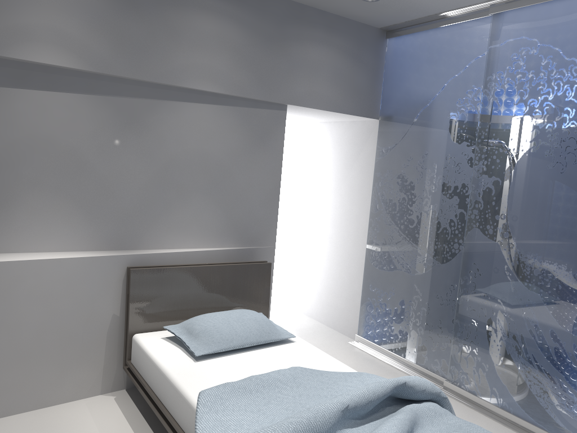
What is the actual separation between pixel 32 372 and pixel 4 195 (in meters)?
1.03

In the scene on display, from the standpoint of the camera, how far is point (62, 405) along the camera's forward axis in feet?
9.88

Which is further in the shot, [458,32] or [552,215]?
[458,32]

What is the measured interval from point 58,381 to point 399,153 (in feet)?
9.73

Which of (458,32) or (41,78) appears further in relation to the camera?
(458,32)

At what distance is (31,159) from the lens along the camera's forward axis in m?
2.92

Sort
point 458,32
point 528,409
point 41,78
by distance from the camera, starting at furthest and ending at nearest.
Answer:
point 458,32 → point 528,409 → point 41,78

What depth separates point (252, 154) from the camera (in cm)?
371

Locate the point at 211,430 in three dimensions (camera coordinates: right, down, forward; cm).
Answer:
(-32, 88, 205)

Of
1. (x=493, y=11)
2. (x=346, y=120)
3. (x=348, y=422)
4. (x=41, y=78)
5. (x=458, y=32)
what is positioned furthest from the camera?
(x=346, y=120)

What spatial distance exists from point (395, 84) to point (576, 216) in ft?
6.05

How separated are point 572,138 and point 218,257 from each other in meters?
2.39

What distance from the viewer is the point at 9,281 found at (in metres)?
2.75

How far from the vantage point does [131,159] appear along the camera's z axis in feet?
10.6

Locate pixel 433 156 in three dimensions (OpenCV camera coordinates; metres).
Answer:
(1.11, -0.46, 3.83)

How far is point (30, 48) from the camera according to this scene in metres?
2.76

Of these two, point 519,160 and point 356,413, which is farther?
point 519,160

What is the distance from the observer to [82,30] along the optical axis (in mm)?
2900

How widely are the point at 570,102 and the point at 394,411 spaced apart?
2068 mm

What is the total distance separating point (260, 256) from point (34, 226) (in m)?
1.58

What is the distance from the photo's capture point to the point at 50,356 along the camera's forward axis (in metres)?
2.94

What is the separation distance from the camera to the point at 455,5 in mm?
3494

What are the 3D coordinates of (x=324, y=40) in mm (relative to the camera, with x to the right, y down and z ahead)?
(284, -1371, 3904)
